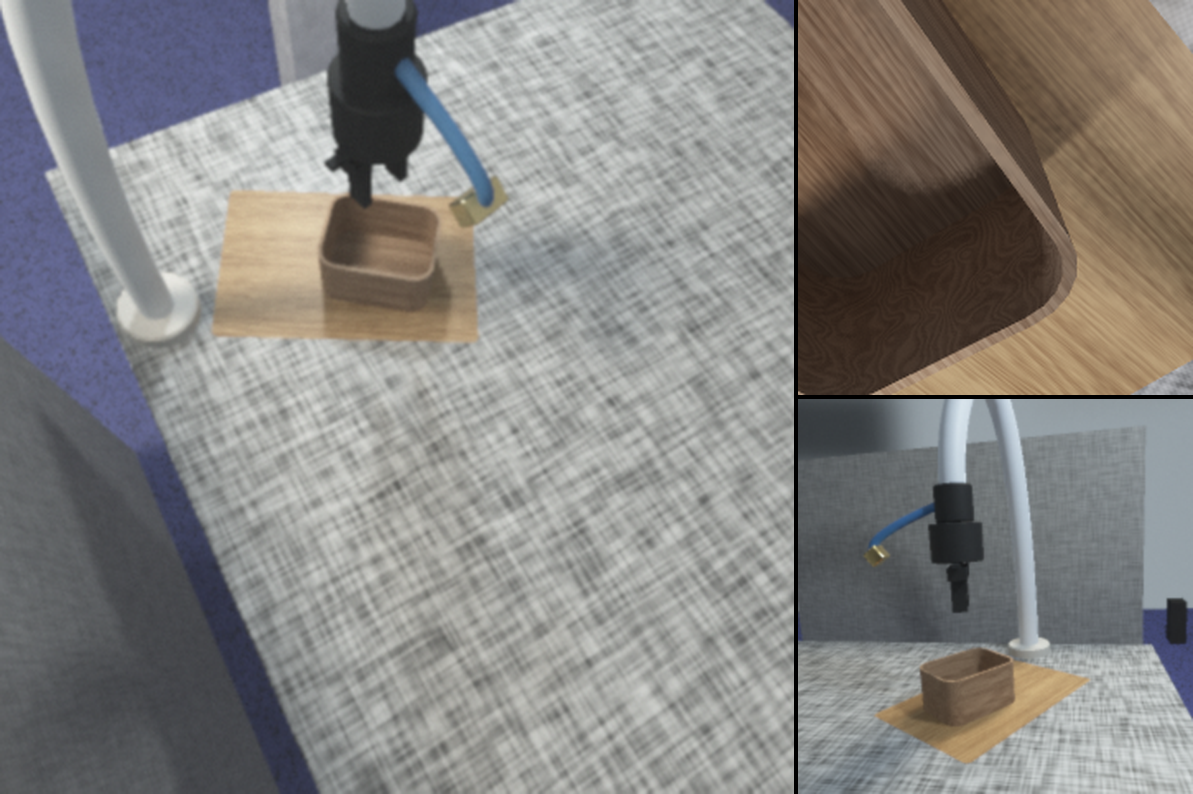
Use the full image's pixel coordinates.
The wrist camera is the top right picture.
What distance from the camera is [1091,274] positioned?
0.305m

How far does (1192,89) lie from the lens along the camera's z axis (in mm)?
267

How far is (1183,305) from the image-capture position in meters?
0.321

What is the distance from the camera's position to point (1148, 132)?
0.274 meters

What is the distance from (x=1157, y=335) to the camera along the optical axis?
32.9 centimetres
